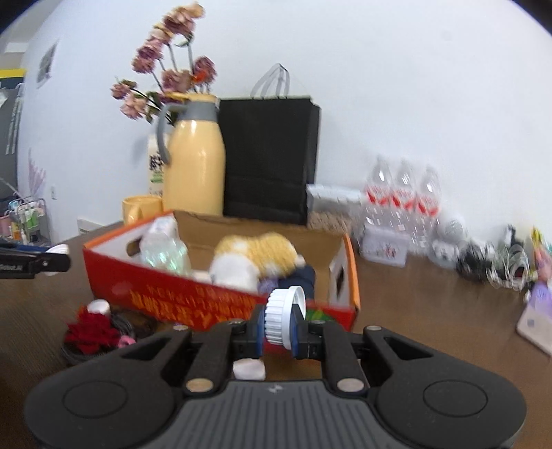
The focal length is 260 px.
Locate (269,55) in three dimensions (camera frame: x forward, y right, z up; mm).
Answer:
(569, -19, 545)

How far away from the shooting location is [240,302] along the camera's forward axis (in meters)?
0.224

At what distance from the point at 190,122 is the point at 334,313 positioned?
18.14 inches

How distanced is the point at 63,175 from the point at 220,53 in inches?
46.26

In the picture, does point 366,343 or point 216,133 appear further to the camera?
point 216,133

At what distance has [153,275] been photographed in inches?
9.28

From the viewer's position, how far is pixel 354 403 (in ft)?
0.159

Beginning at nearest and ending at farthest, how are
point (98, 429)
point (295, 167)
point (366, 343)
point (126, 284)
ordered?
point (98, 429), point (366, 343), point (126, 284), point (295, 167)

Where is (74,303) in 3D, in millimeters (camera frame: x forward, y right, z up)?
(260, -270, -72)

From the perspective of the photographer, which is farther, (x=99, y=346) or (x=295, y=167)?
(x=295, y=167)

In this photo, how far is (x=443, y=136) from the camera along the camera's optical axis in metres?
0.495

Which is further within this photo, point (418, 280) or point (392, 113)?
point (392, 113)

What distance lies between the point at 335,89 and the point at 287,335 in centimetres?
64.3

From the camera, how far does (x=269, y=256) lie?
0.303 metres

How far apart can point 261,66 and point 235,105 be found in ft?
0.569

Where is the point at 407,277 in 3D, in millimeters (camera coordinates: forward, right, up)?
(450, 254, -55)

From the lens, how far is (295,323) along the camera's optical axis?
0.345ft

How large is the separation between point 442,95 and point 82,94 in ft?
5.060

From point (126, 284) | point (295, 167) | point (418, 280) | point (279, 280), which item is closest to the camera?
point (126, 284)

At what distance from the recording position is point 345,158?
0.605 metres

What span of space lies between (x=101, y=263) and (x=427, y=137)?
701 mm

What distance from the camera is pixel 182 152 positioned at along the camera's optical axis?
0.464 meters

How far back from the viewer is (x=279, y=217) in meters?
0.585
